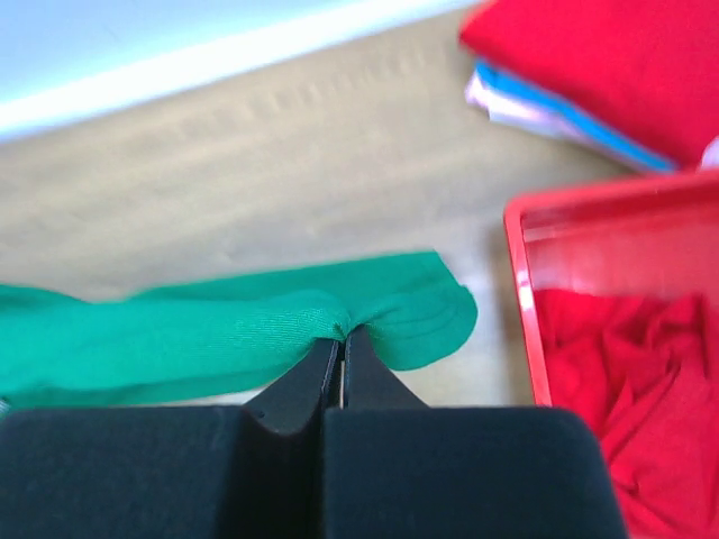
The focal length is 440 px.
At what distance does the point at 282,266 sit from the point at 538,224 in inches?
10.77

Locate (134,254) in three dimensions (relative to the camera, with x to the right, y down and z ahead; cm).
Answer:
(-27.8, -2.1, 53.4)

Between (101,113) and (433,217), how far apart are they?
0.46m

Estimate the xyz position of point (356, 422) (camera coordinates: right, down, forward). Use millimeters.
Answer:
(0, 12, 34)

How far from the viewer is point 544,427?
0.03m

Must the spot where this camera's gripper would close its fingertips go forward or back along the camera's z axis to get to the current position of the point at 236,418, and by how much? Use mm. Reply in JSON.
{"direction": "back", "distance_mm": 112}

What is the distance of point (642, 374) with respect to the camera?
0.36 m

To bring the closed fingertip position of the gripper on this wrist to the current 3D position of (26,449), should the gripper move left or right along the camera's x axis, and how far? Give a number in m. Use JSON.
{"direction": "left", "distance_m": 0.019}

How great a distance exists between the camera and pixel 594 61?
0.38 m

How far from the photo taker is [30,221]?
1.867 ft

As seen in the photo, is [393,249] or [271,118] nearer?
[393,249]

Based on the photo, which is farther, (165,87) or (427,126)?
(165,87)

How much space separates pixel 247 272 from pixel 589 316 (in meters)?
0.36

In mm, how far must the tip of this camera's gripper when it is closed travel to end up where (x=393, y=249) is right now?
336

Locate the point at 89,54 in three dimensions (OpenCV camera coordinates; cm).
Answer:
(-33.4, -26.5, 53.2)

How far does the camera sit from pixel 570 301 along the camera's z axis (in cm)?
42.6

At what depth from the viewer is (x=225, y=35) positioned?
540 mm

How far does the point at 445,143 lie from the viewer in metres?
0.49

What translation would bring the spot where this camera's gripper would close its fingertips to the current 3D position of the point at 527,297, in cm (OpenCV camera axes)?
(14.5, 0.2, 22.2)

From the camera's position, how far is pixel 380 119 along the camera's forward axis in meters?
0.51

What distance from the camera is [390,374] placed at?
0.10 m

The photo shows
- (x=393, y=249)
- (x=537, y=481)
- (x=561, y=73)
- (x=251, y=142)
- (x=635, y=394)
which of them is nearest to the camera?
(x=537, y=481)

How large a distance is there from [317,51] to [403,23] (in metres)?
0.11

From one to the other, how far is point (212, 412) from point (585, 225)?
1.548 ft

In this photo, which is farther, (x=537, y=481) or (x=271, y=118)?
(x=271, y=118)

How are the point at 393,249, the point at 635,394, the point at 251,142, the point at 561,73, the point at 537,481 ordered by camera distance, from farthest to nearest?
the point at 251,142, the point at 393,249, the point at 561,73, the point at 635,394, the point at 537,481

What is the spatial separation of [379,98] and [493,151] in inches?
5.73
